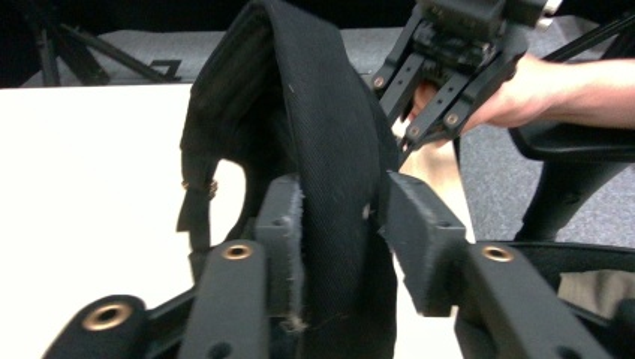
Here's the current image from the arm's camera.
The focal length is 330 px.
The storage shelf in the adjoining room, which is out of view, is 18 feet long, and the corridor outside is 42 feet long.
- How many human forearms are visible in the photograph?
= One human forearm is visible.
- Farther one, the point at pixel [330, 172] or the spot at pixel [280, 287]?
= point at pixel [330, 172]
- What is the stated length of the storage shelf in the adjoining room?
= The storage shelf is stated to be 18 feet long.
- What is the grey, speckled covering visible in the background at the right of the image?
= A carpeted floor
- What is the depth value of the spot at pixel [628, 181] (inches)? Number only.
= 39.7
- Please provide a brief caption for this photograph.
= A black fabric item is held between gripper jaws above a white surface.
